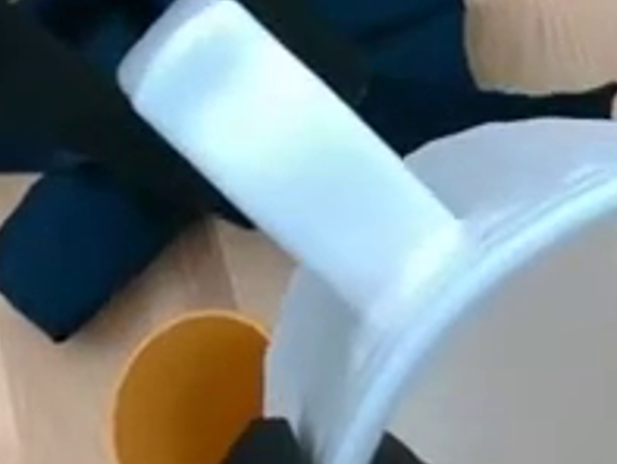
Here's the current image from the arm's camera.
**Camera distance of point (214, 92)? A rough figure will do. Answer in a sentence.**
The depth of point (214, 92) is 10 cm.

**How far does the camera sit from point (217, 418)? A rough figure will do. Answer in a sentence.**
Relative to the camera, point (217, 418) sits at a depth of 40 cm.

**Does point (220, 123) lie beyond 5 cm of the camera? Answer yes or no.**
yes

